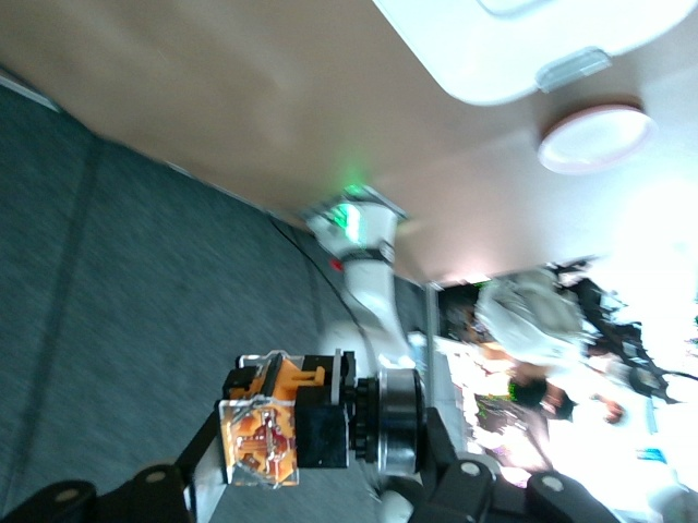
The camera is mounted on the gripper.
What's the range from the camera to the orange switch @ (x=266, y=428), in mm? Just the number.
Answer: 132
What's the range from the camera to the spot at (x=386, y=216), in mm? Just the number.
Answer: 996
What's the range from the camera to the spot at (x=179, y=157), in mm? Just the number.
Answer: 832
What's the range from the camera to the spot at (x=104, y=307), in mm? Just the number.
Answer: 741
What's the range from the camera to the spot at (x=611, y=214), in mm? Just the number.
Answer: 1065
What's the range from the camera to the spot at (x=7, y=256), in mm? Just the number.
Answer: 642
